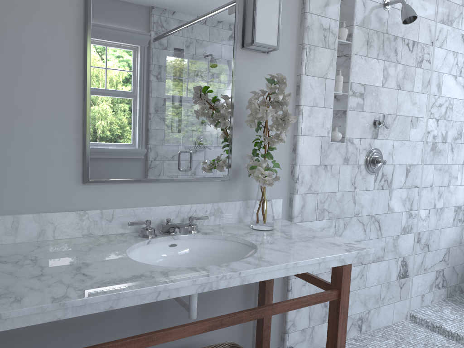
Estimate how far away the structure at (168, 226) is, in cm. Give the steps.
Edges: (127, 224), (208, 218)
Real size: about 35.7 cm
Size in the image = sqrt((208 - 127)^2 + (224 - 218)^2) = 81 px
Focal length: about 400 px
Depth = focal length * real size / size in the image = 400 * 35.7 / 81 = 176.3 cm
